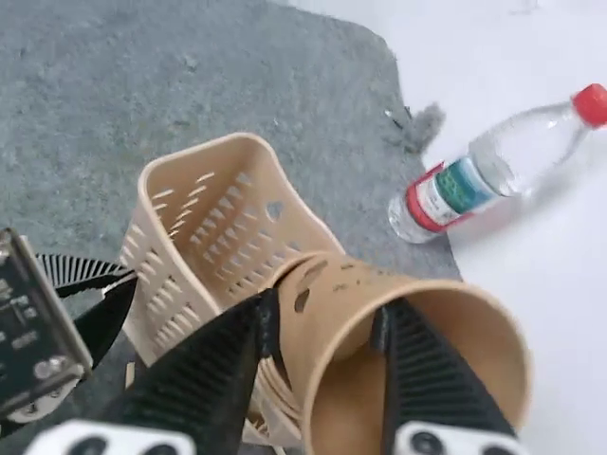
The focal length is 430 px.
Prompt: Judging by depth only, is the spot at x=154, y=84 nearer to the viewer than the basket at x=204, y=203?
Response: No

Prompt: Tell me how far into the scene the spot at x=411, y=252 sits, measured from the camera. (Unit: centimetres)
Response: 47.2

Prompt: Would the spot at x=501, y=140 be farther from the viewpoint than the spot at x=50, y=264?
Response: Yes

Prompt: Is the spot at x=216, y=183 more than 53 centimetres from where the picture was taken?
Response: No

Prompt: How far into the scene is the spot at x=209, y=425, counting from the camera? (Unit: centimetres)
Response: 8.2

